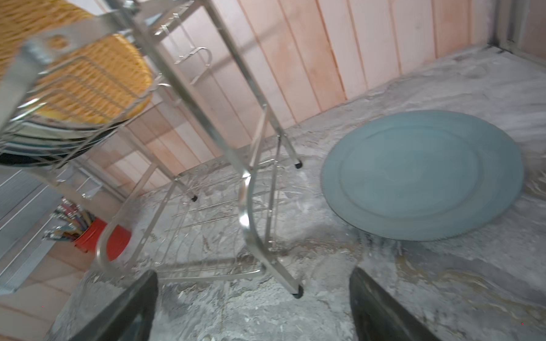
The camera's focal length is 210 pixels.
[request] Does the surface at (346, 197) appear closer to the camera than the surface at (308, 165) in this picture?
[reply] yes
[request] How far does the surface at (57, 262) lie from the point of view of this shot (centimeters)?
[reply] 59.4
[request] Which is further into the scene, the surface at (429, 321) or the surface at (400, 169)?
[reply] surface at (400, 169)
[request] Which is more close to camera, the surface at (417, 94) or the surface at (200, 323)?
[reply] surface at (200, 323)
